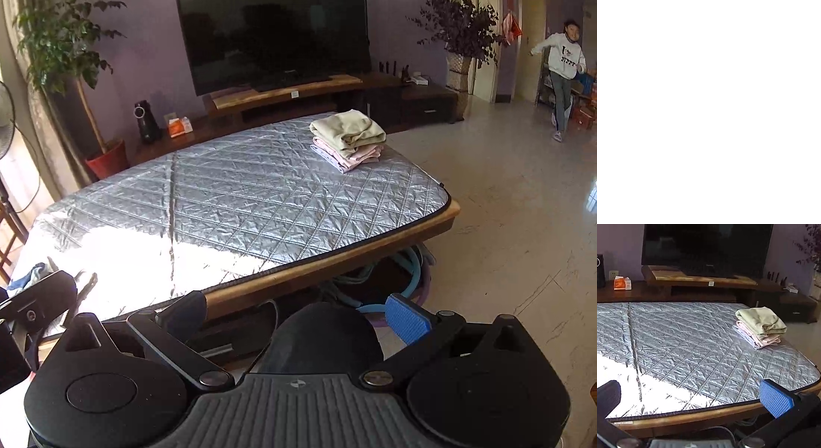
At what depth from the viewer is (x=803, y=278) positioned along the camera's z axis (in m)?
2.348

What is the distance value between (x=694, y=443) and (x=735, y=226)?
68.08 inches

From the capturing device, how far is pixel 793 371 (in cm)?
70.5

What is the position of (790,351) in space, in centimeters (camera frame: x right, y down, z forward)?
(33.3, 6.5, 82.4)

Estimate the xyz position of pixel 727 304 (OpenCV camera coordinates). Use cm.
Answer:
(9.8, -16.6, 114.6)

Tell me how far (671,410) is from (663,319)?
476 millimetres

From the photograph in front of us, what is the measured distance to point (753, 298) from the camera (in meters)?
1.768

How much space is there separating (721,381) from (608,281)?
4.699 ft

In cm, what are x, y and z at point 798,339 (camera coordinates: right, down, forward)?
(82.3, 3.2, 186.0)

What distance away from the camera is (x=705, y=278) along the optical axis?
5.123 ft

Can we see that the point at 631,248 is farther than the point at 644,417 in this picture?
Yes

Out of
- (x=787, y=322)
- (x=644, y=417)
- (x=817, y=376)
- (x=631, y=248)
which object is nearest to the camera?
(x=644, y=417)

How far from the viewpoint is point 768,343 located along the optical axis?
79.3 cm

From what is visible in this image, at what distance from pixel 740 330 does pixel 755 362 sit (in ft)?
0.609

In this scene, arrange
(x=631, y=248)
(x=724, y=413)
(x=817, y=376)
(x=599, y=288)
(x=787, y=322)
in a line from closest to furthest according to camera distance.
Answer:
1. (x=724, y=413)
2. (x=817, y=376)
3. (x=599, y=288)
4. (x=631, y=248)
5. (x=787, y=322)

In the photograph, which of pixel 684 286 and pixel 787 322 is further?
pixel 787 322

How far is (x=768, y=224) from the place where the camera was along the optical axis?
1.607 meters

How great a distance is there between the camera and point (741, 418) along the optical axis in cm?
55.7

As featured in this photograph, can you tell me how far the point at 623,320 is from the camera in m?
0.815

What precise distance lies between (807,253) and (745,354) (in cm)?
200.3

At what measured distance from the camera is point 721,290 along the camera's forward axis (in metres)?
1.712

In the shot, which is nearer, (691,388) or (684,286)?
(691,388)

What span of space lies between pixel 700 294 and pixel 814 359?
1.056 metres
